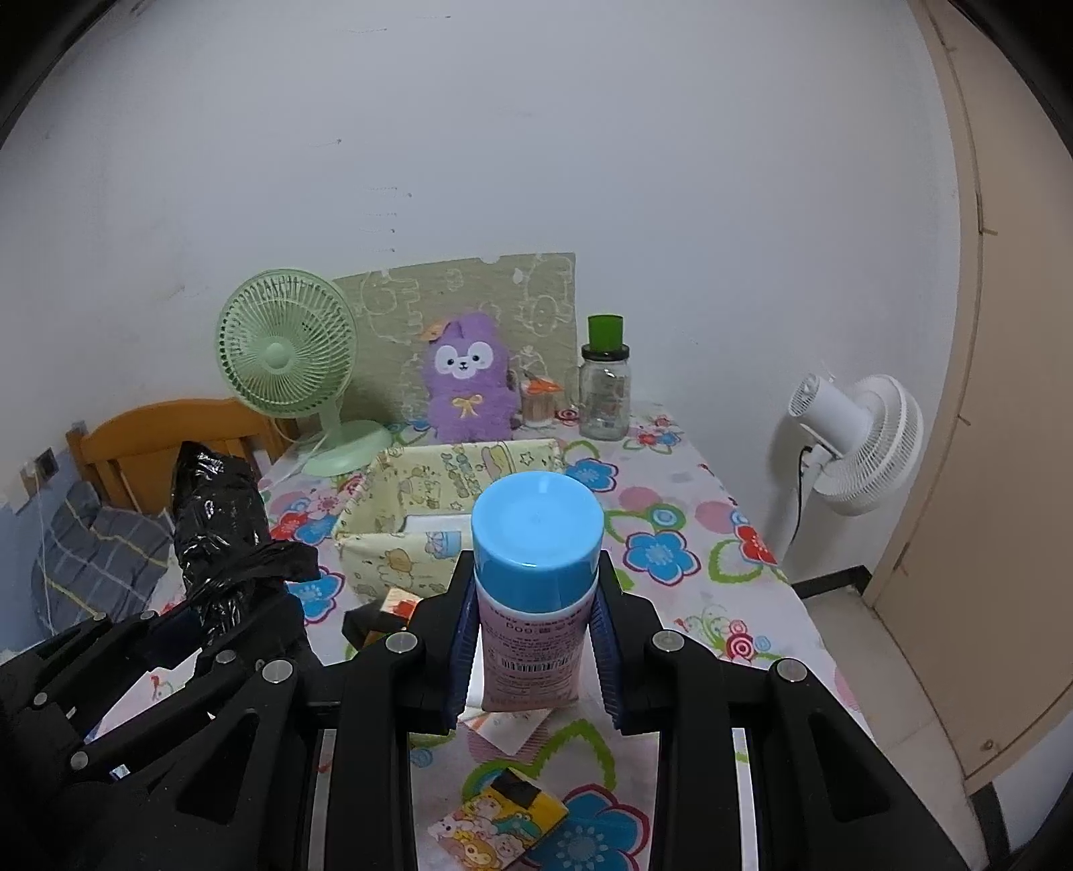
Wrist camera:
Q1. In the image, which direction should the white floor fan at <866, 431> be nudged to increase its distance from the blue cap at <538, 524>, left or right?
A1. right

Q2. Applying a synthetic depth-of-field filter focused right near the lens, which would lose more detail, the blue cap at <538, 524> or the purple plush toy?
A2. the purple plush toy

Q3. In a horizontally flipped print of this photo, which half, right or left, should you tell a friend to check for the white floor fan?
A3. left

